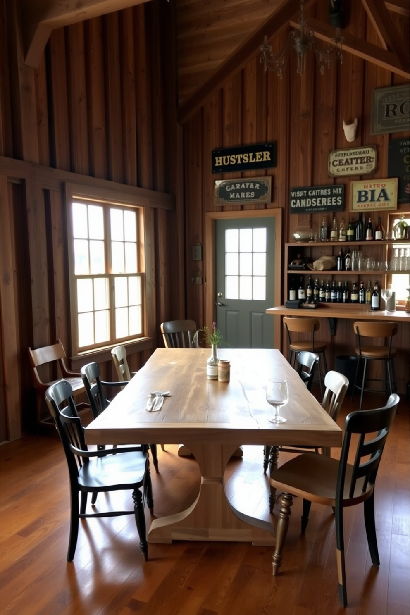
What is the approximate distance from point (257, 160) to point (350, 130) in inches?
47.1

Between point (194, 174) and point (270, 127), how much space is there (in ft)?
3.94

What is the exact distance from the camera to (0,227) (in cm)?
377

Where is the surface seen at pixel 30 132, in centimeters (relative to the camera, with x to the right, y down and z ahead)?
(-158, -159, 404)

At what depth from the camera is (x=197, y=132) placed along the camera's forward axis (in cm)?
613

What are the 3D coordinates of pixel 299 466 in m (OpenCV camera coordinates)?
(0.52, 0.86, 2.43)

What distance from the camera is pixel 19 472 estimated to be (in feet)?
11.2

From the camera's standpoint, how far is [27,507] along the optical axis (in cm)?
291

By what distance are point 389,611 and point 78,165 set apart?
4.44m

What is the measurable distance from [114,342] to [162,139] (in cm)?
286

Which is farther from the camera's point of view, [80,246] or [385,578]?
[80,246]

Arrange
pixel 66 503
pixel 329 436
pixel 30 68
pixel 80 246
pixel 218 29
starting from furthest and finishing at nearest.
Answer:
pixel 218 29
pixel 80 246
pixel 30 68
pixel 66 503
pixel 329 436

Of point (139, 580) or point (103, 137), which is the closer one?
point (139, 580)

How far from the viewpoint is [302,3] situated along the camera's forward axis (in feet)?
12.8

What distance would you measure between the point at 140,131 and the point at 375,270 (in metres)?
3.34

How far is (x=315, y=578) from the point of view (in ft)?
7.28

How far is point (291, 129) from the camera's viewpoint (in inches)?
220

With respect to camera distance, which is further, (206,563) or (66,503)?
(66,503)

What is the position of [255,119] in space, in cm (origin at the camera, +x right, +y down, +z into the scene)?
(65, -244, 576)

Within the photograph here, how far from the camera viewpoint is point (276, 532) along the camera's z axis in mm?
2418

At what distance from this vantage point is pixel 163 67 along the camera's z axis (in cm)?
604

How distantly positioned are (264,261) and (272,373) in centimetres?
309

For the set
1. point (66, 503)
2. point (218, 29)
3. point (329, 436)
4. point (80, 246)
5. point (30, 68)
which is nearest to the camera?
point (329, 436)
